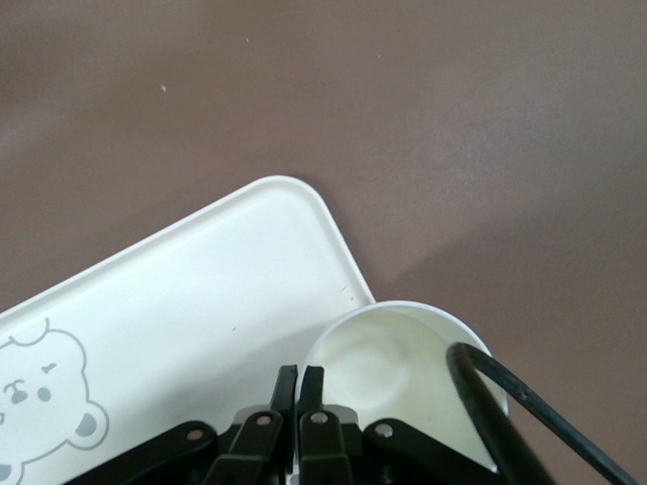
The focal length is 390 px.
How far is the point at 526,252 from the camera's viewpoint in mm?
253

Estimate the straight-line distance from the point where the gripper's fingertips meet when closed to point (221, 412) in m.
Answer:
0.117

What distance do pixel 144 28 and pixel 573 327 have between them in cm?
34.8

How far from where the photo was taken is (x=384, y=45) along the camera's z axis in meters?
0.259

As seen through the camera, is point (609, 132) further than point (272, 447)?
Yes

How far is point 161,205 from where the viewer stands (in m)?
0.260

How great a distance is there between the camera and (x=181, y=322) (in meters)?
0.255

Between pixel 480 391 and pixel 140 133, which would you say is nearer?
pixel 480 391

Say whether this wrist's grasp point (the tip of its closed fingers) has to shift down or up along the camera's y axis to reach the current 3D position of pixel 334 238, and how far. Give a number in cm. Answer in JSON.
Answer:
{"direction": "up", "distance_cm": 6.3}

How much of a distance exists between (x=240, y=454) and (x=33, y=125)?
0.913 feet

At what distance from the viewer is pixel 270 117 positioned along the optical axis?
260mm

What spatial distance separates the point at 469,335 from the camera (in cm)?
15.8

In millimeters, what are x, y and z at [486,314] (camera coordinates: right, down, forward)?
(104, 46, 252)

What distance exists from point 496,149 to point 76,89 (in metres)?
0.286

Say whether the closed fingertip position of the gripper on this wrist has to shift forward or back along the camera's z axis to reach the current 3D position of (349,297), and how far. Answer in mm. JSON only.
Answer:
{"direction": "forward", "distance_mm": 88}

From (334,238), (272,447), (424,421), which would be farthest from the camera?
(334,238)

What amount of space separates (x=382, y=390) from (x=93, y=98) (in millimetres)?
265

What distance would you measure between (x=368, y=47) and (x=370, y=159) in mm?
75

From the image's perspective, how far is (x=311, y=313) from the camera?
0.252m

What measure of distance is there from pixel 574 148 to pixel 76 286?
340 mm

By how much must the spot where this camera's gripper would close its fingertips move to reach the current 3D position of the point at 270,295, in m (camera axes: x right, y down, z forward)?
(-0.025, -0.026, 0.090)

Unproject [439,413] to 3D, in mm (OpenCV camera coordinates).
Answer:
(55, 83, 189)

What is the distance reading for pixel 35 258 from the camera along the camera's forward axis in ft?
0.857

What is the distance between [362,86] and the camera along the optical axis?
0.848 ft

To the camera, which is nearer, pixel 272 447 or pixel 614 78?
pixel 272 447

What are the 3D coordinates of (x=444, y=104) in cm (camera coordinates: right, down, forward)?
(7.8, -9.2, 25.7)

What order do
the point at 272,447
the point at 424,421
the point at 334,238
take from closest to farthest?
the point at 272,447
the point at 424,421
the point at 334,238
